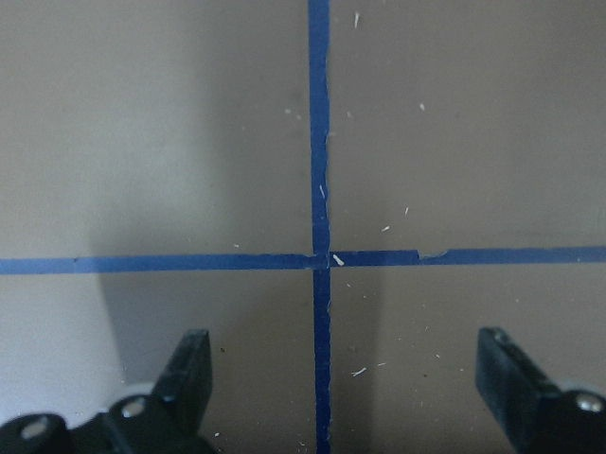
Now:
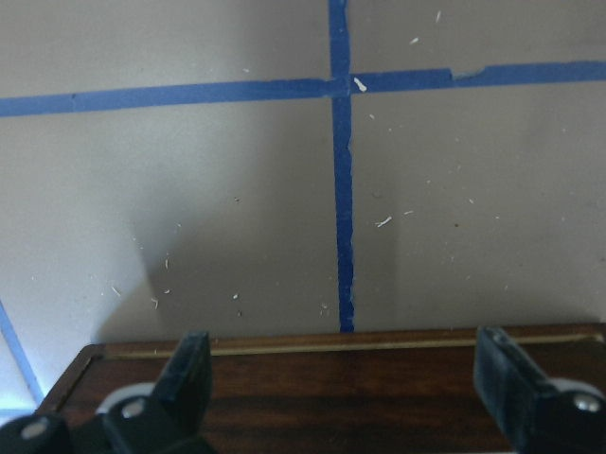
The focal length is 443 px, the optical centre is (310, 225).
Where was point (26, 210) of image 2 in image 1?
[19, 354]
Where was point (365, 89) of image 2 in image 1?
[342, 264]
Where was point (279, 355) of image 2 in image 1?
out of view
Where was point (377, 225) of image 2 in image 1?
[352, 374]
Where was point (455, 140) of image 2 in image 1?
[423, 306]
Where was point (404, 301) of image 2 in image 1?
[378, 440]
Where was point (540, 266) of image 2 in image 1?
hidden
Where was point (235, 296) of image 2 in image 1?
[216, 434]
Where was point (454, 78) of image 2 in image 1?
[421, 257]
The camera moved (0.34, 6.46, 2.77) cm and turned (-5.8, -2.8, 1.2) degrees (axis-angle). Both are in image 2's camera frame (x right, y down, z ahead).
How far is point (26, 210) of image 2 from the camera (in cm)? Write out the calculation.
Match in image 1: (19, 354)
Lens distortion: small
With the camera's turn undone = (19, 354) rotated by (5.8, 2.8, -1.2) degrees = (58, 309)
Parallax in y = 309 - 210 = 99 px
Pixels from centre = 309 - 225 = 84 px
Depth = (focal length × move down - pixels from centre × move ahead) / parallax = (443 × 6.46 - 84 × 2.77) / 99 = (2861.78 - 232.68) / 99 = 2629.1 / 99 = 26.6 cm
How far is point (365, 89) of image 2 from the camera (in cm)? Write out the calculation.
Match in image 1: (342, 264)
Lens distortion: small
With the camera's turn undone = (342, 264) rotated by (5.8, 2.8, -1.2) degrees = (364, 218)
Parallax in y = 218 - 89 = 129 px
Pixels from centre = 218 - 225 = -7 px
Depth = (focal length × move down - pixels from centre × move ahead) / parallax = (443 × 6.46 - (-7) × 2.77) / 129 = (2861.78 - (-19.39)) / 129 = 2881.17 / 129 = 22.3 cm
